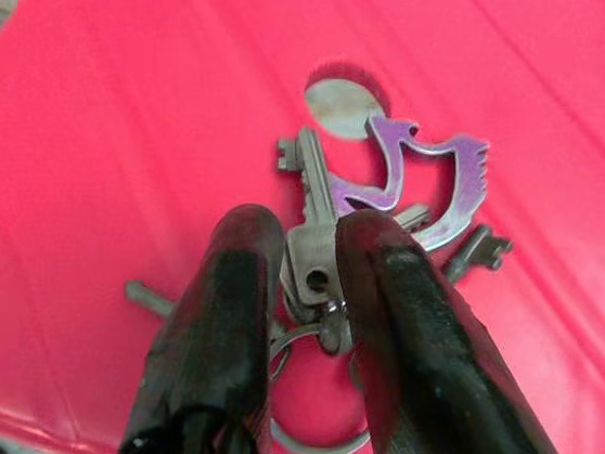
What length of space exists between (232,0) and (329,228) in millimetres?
99

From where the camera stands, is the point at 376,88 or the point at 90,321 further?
the point at 376,88

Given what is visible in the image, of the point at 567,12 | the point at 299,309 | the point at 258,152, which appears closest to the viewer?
the point at 299,309

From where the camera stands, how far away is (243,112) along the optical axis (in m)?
0.15

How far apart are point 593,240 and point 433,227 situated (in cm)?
5.1

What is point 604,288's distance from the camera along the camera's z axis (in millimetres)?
129

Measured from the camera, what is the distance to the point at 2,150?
0.14m

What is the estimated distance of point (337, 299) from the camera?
0.373ft

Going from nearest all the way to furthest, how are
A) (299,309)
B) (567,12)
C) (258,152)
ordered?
(299,309) → (258,152) → (567,12)

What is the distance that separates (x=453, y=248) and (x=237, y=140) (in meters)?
0.08

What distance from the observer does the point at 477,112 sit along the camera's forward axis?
0.15 metres

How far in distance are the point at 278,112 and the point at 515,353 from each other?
0.10 meters

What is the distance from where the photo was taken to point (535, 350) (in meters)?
0.12

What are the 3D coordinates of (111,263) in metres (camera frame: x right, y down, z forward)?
(-0.056, 0.011, 0.125)

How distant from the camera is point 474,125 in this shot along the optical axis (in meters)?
0.15

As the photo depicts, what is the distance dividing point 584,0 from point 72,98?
19.4 cm

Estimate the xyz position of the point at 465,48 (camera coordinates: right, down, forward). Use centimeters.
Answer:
(6.0, -6.6, 16.1)

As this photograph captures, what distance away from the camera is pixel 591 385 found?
12.0 cm

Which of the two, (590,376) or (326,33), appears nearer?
(590,376)

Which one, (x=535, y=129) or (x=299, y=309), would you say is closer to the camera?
(x=299, y=309)

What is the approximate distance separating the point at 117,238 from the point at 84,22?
85mm

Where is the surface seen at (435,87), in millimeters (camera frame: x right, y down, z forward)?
(47, -50, 155)

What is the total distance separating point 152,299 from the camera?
0.12 metres
